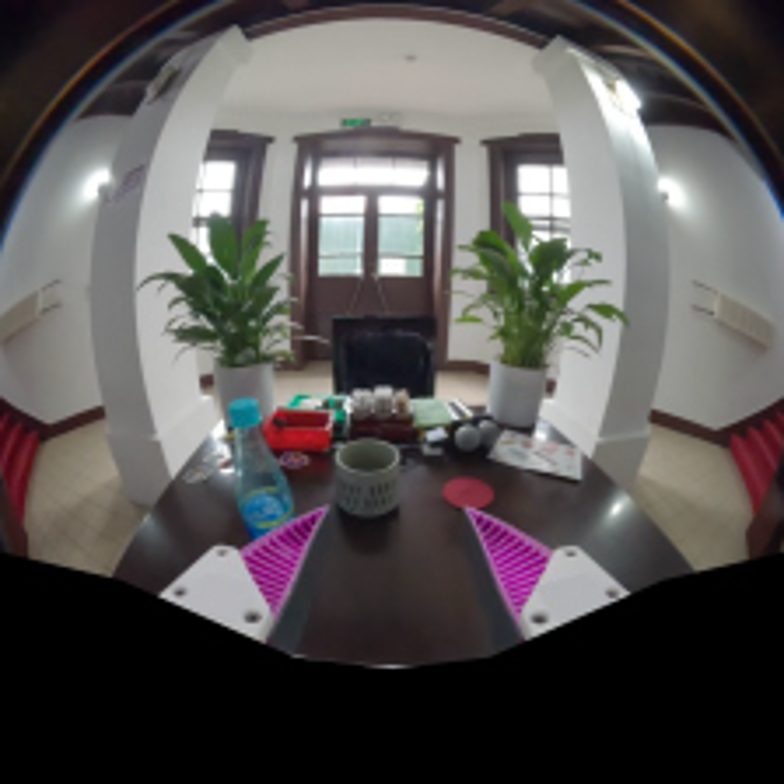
### distance camera the dark table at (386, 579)
Report lengths in cm.
33.6 centimeters

### How much jaw opening does the grey-green mug require? Report lengths in cm.
8.5 centimeters

### Which is further off, the red coaster or the black chair?
the black chair

### Please tell me the depth of the grey-green mug as seen from the camera. Report lengths in cm.
40.7 centimeters

### Please give distance of the red coaster at (470, 495) from the grey-green mug at (369, 477). Report lengths in cm.
19.5 centimeters

